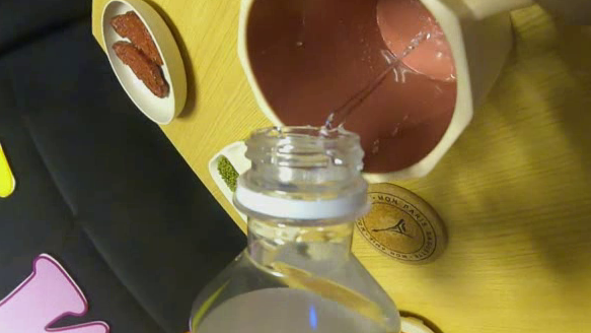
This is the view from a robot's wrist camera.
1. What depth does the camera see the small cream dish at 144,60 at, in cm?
38.9 cm
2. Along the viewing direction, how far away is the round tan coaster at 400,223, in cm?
27.6 cm
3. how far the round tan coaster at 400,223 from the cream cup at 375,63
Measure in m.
0.161 m
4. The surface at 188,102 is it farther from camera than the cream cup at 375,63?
Yes
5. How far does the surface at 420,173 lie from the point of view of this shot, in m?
0.109 m
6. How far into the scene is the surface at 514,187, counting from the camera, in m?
0.195 m
